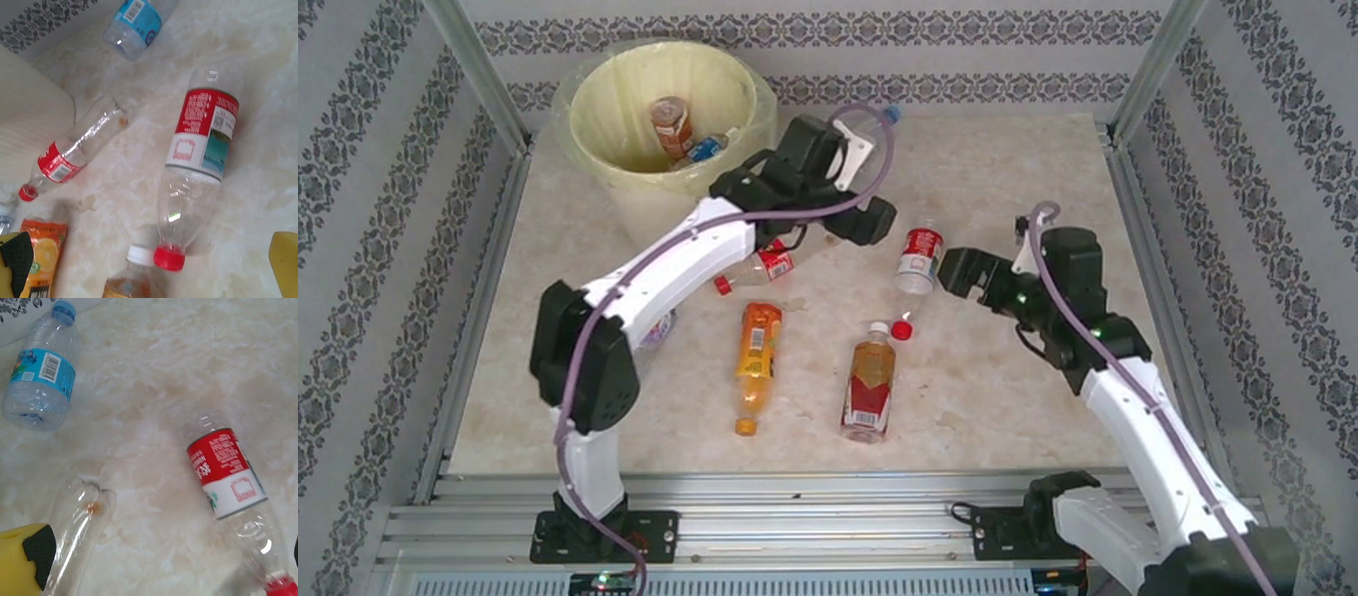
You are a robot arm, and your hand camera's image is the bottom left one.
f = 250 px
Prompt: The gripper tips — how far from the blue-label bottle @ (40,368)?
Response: It's 0.277 metres.

